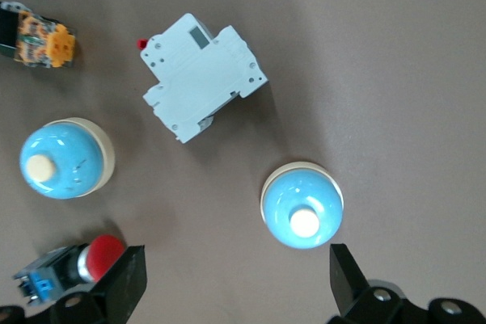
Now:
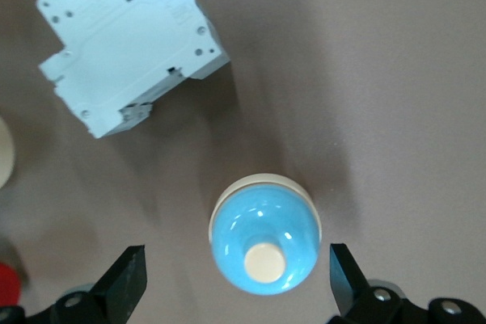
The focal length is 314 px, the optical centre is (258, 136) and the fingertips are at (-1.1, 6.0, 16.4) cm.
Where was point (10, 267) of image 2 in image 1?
[116, 238]
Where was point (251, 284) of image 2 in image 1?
[295, 239]
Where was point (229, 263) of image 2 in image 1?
[278, 226]
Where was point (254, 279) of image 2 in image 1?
[297, 235]
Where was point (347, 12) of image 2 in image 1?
[352, 39]
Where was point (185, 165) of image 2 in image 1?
[239, 158]
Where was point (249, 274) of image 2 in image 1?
[294, 232]
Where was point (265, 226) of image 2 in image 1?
[302, 198]
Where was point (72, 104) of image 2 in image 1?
[165, 121]
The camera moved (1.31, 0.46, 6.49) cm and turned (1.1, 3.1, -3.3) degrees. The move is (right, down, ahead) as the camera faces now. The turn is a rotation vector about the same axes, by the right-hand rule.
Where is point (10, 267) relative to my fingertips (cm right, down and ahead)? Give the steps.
In image 1: (116, 238)
Lens distortion: small
Corrected for the turn = (116, 238) rotated by (-1.1, -3.1, 3.3) degrees = (88, 238)
Shift in x = 88 - 10 = 78 px
Pixels from centre = 88 - 258 = -170 px
Depth = (focal length * move right - pixels from centre * move ahead) / shift = (314 * 1.31 - (-170) * 6.49) / 78 = (411.34 - (-1103.3)) / 78 = 1514.64 / 78 = 19.4 cm
Right of the camera: about -15.5 cm
Down from the camera: about 8.2 cm
Offset = (right, down, depth) - fingertips = (-15.5, 8.2, 19.4) - (-1.1, 6.0, 16.4) = (-14.4, 2.2, 3.0) cm
Between the fingers? no
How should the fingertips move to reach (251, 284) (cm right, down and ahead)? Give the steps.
In image 1: (295, 239)
Lens distortion: small
Corrected for the turn = (295, 239) rotated by (-1.1, -3.1, 3.3) degrees = (272, 247)
Shift in y = 247 - 284 = -37 px
Pixels from centre = 247 - 136 = 111 px
Depth = (focal length * move down - pixels from centre * move ahead) / shift = (314 * 0.46 - 111 * 6.49) / (-37) = (144.44 - 720.39) / (-37) = -575.95 / (-37) = 15.6 cm
Right of the camera = (x - centre x) * depth / focal length = (251 - 258) * 15.6 / 314 = -0.3 cm
Down from the camera = (y - centre y) * depth / focal length = (284 - 136) * 15.6 / 314 = 7.4 cm
Offset = (right, down, depth) - fingertips = (-0.3, 7.4, 15.6) - (-1.1, 6.0, 16.4) = (0.8, 1.4, -0.8) cm
Between the fingers? maybe
